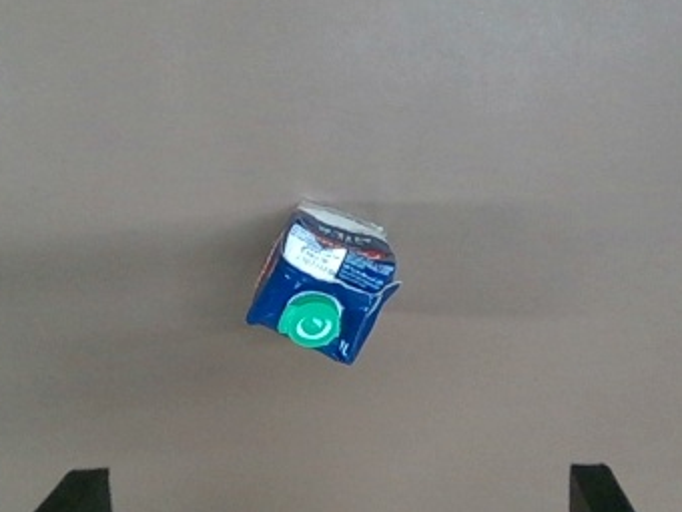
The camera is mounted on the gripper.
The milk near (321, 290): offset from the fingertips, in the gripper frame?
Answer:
26 mm to the left, then 26 mm down, then 278 mm forward
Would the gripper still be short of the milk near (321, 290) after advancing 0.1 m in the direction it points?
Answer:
yes
